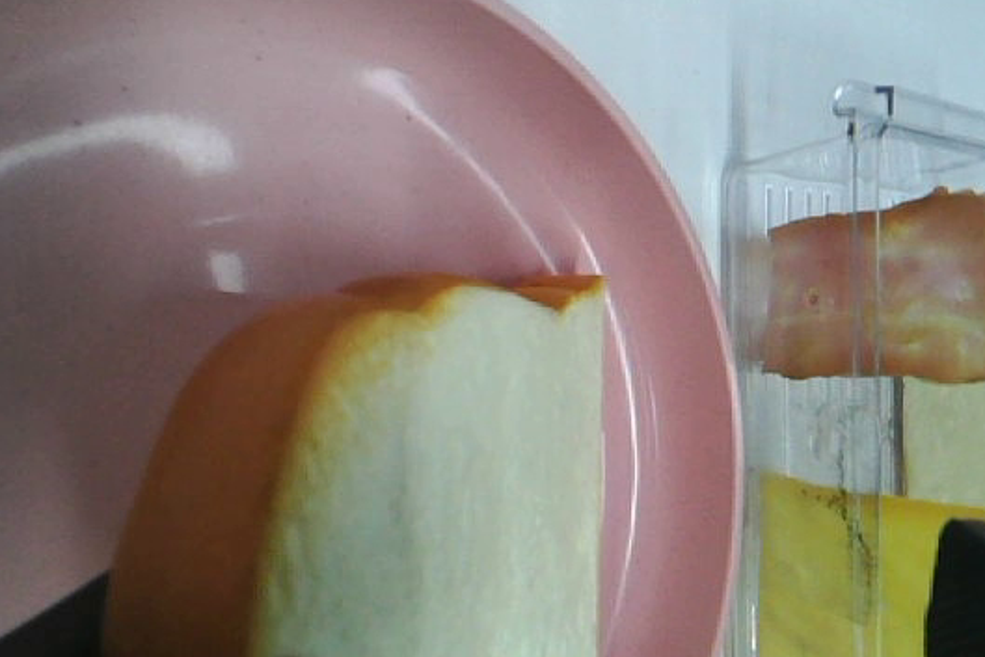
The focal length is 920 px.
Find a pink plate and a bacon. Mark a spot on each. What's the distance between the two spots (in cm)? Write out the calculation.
Pink plate: at (231, 129), depth ≈ 16.0 cm
Bacon: at (935, 315), depth ≈ 21.7 cm
Offset in the image plane ≈ 14.7 cm
Depth offset = 21.7 - 16.0 = 5.7 cm
Straight-line distance = √(offset in the image plane² + depth offset²) = √(14.7² + 5.7²) = 15.8 cm
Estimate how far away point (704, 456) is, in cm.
22.7
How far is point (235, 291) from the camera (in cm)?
16.4
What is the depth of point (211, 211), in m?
0.16
